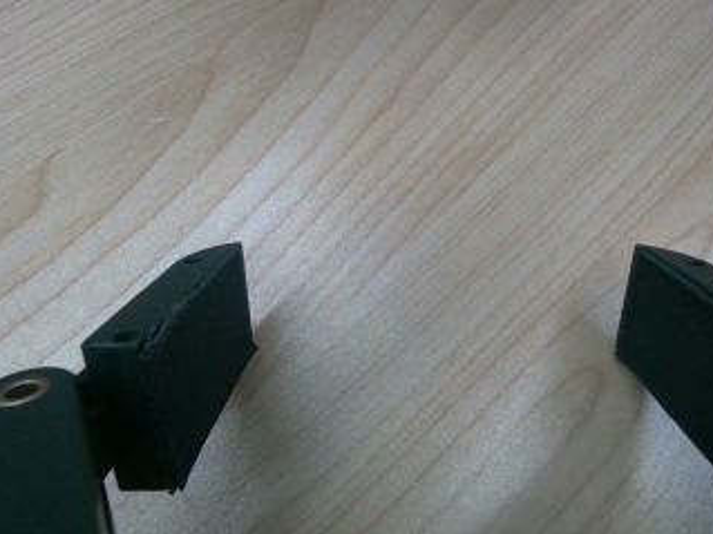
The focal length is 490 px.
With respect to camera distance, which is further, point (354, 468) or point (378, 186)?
point (378, 186)

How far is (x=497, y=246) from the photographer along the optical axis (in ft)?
0.363

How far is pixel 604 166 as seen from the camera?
0.118m

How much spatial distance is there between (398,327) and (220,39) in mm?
104

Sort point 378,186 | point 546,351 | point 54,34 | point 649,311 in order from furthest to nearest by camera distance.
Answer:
point 54,34 → point 378,186 → point 546,351 → point 649,311

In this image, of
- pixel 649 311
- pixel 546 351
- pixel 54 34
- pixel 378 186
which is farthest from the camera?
pixel 54 34

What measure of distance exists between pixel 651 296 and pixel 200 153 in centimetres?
10.9

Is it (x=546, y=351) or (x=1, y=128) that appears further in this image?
(x=1, y=128)

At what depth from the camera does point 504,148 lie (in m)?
0.123

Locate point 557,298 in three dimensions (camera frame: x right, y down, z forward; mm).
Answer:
(45, 7, 104)

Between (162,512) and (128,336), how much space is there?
0.146ft

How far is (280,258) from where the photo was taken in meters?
0.114

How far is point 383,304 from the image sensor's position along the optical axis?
107 mm

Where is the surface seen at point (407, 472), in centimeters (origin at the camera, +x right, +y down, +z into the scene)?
(1.0, 3.9, 9.1)

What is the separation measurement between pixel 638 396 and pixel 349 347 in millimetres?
60

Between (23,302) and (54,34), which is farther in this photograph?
(54,34)

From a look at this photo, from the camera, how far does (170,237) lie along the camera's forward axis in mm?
119

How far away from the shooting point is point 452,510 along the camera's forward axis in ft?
0.287

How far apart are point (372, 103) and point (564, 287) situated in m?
0.070

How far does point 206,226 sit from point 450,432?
2.87 inches

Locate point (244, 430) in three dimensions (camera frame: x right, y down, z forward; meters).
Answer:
(-0.022, 0.032, 0.097)

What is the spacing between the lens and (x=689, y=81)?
0.129 meters

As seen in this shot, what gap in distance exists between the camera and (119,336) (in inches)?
2.61
